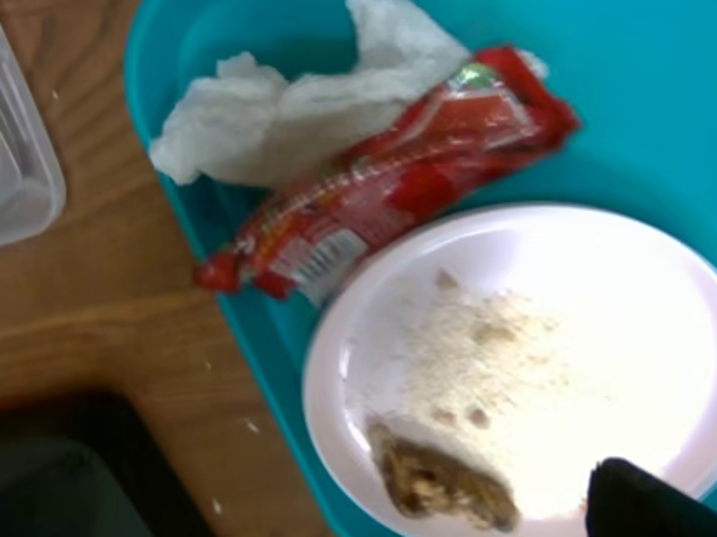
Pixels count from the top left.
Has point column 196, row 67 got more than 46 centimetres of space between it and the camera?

no

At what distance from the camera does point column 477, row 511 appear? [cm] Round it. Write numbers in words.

twenty-six centimetres

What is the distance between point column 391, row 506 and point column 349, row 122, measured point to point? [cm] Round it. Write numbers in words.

eighteen centimetres

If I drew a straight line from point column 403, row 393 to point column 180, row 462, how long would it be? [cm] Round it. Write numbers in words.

fourteen centimetres

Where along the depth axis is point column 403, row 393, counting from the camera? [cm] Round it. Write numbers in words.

twenty-six centimetres

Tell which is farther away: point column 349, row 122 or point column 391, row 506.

point column 391, row 506

